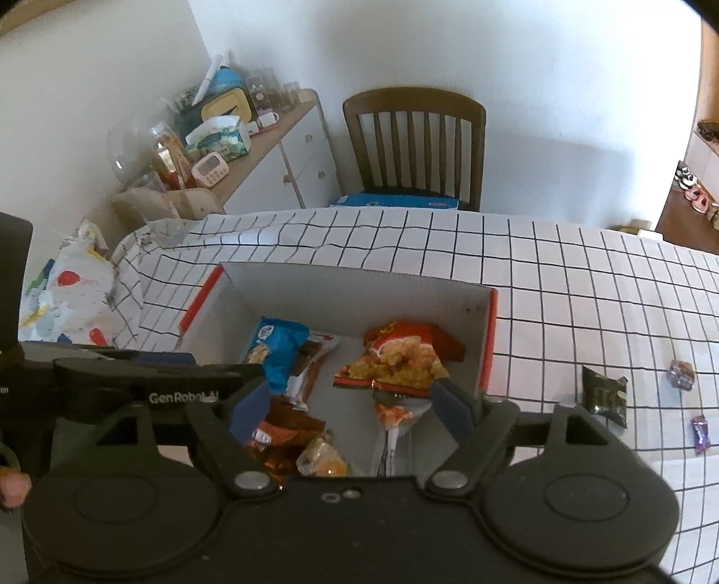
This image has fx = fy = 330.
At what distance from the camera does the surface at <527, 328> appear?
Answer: 0.330 metres from the camera.
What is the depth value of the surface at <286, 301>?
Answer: 0.352 metres from the camera.
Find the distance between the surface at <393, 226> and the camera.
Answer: Estimated at 0.473 metres.
